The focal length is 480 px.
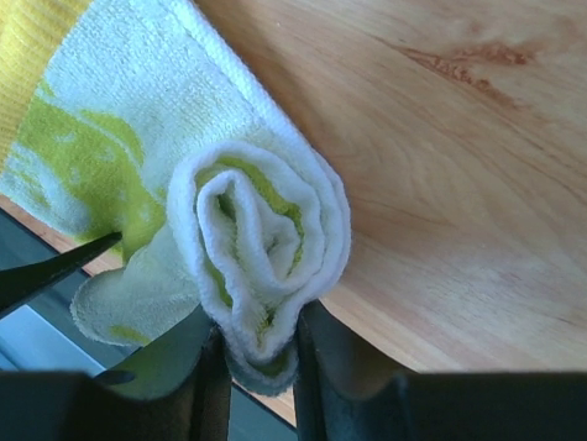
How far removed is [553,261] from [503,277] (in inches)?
0.49

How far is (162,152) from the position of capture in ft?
0.44

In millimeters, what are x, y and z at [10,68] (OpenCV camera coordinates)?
(-83, -45, 135)

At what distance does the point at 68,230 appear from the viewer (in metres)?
0.18

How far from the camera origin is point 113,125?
136 mm

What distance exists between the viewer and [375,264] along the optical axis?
0.14 meters

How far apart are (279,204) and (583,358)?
0.08m

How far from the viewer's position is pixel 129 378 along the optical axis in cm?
7.0

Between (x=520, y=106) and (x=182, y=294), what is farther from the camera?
(x=182, y=294)

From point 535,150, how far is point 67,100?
4.80 inches

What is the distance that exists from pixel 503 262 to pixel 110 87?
0.11 metres

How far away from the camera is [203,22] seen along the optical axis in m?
0.11

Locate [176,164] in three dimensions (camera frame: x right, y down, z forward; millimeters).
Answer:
(-33, -16, 133)

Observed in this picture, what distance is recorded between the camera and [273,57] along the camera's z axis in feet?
0.37

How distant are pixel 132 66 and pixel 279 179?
0.157 ft

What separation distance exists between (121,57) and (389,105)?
0.225ft

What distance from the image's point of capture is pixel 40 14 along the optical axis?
0.390 ft

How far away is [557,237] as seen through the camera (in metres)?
0.10

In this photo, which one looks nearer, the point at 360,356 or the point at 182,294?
the point at 360,356

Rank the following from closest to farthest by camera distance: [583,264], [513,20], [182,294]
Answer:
[513,20]
[583,264]
[182,294]

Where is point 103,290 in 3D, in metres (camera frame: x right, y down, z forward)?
(-0.069, 0.026, 0.170)

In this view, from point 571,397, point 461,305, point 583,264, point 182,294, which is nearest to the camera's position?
point 571,397
